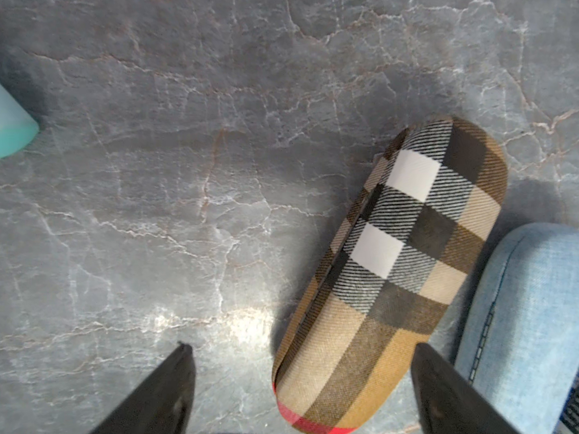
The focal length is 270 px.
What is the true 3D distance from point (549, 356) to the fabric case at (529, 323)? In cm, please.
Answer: ~2.2 cm
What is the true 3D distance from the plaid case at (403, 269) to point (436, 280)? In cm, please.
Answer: ~1.9 cm
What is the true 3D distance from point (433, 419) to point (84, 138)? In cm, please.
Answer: ~16.7 cm
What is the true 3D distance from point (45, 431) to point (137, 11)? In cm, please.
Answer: ~20.5 cm
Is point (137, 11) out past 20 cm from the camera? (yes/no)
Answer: no
